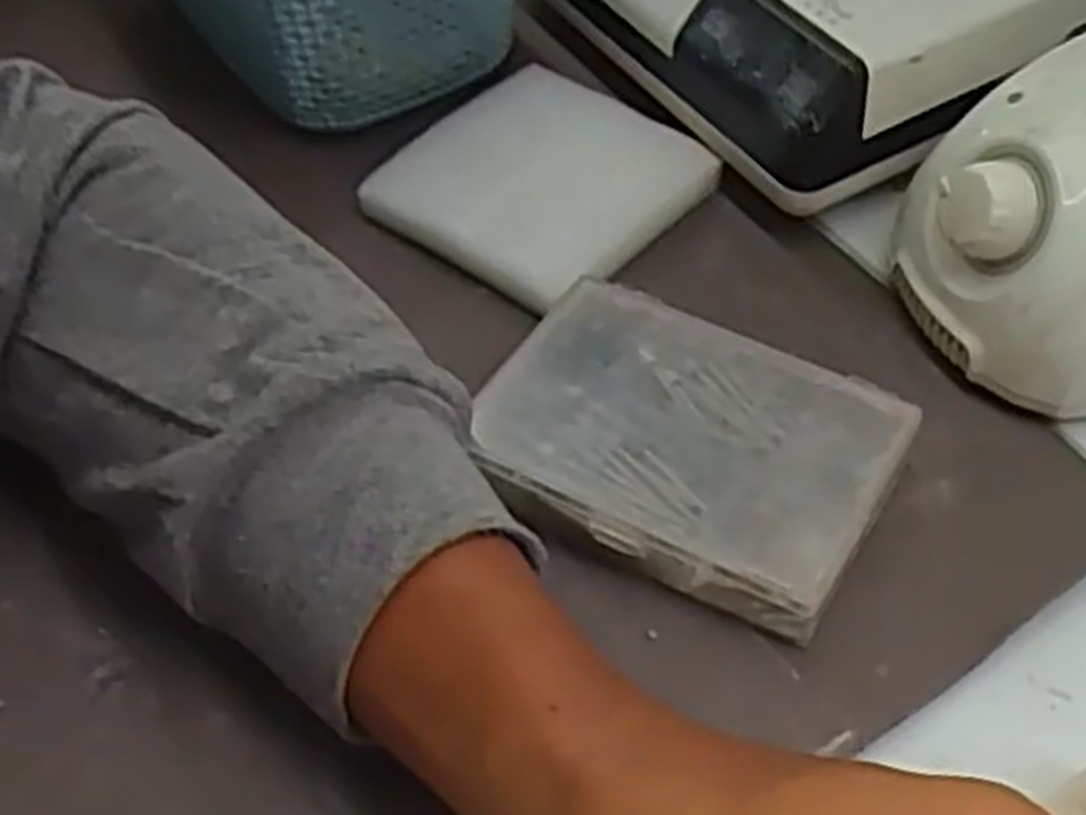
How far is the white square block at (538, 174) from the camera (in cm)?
43.4
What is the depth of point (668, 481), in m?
0.34
